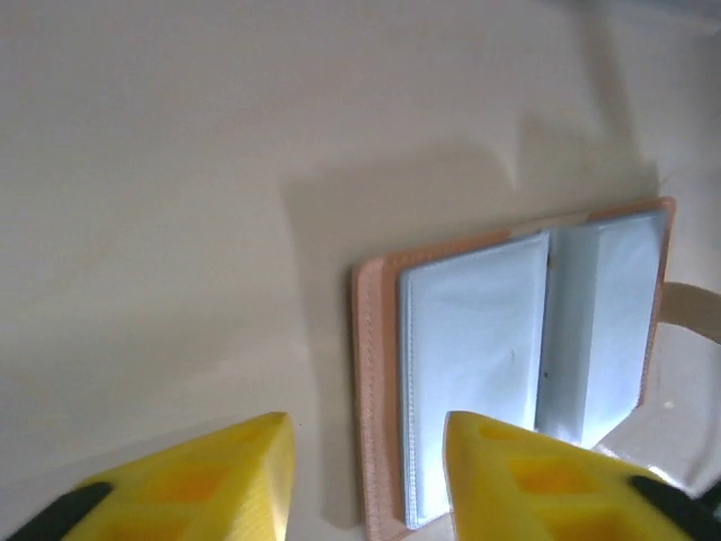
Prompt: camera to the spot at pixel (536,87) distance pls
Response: 14.2 cm.

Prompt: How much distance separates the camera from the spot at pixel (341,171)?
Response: 11.5 cm.

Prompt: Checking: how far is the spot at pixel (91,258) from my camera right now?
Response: 9.2 cm.

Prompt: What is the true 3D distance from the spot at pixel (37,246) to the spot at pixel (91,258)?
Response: 1.0 cm.

